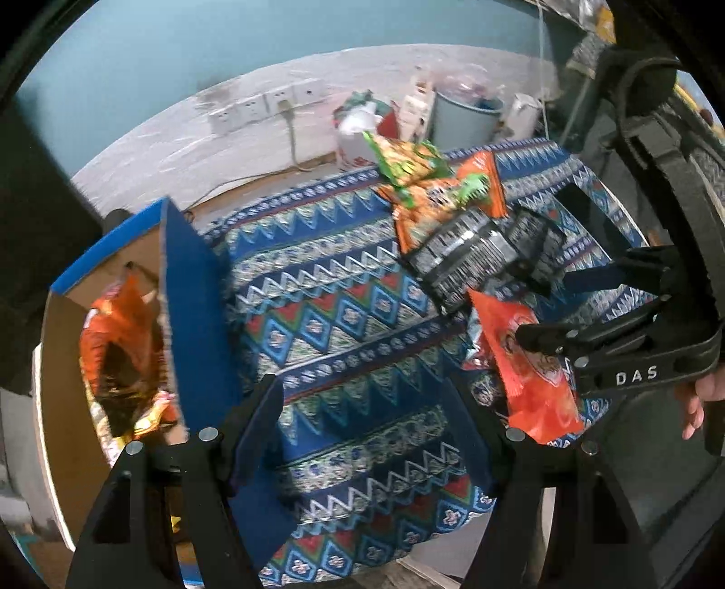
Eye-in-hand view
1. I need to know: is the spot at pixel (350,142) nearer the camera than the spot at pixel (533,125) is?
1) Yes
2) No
1
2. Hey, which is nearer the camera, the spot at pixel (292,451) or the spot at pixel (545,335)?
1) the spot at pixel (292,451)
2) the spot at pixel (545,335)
2
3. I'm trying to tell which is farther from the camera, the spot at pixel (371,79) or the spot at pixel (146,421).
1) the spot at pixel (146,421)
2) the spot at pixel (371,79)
2
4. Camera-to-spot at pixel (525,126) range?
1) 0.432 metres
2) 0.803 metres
2
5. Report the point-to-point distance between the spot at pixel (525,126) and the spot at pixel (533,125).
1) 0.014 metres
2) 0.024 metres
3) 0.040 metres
3
